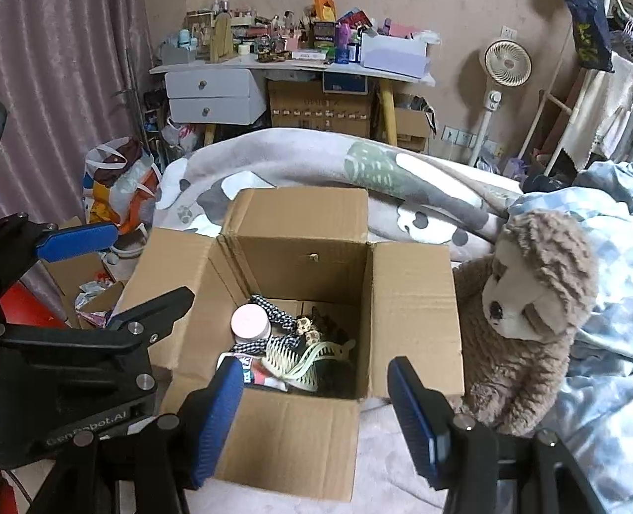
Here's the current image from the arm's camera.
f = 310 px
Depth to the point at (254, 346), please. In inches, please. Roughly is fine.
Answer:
15 inches
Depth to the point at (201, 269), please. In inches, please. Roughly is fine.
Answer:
12 inches
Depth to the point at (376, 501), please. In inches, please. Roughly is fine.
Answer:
11 inches
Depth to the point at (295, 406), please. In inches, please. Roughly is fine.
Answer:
9 inches
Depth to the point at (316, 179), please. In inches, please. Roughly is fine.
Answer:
21 inches
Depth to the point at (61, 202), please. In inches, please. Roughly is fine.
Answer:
37 inches
